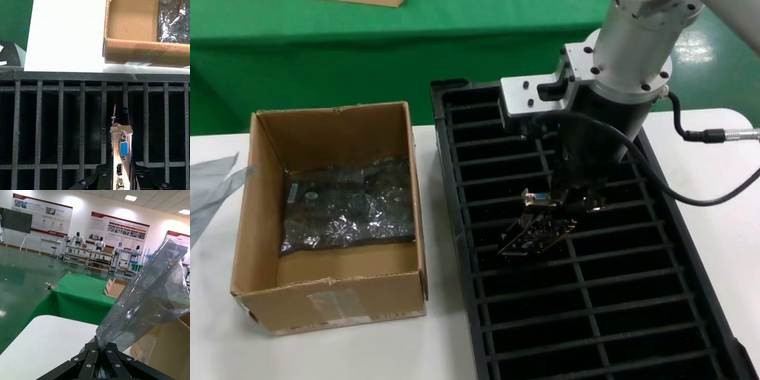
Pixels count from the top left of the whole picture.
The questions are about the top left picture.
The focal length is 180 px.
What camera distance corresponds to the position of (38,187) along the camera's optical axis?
31.0 centimetres

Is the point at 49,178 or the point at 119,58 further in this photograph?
the point at 119,58

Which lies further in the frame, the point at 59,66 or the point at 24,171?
the point at 59,66

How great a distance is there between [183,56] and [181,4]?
7.44 inches

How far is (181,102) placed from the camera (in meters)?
0.324

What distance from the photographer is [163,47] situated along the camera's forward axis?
29.9 cm

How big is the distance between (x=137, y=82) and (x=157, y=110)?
82 millimetres

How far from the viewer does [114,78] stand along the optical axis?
30.0 cm

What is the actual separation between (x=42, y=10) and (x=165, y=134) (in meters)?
0.417

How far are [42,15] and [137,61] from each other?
0.888 feet

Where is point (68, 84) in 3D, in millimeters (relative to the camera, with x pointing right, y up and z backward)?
(-47, 20, -321)

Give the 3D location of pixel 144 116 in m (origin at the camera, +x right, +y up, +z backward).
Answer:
(0.092, -0.039, -0.316)

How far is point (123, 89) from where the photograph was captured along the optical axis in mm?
316

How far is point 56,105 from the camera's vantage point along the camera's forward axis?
0.391m

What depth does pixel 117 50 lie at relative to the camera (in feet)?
1.076

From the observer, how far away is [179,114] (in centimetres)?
32.8

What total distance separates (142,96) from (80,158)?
16.1cm

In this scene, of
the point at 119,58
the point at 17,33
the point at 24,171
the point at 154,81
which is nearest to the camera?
the point at 154,81

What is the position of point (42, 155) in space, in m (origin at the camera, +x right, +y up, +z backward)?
(-0.095, -0.110, -0.323)

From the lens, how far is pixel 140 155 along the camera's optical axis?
1.085 ft

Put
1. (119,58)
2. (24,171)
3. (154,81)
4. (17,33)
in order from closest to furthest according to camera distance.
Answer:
(154,81), (24,171), (119,58), (17,33)

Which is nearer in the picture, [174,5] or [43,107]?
[43,107]

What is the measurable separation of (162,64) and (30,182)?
0.385 metres
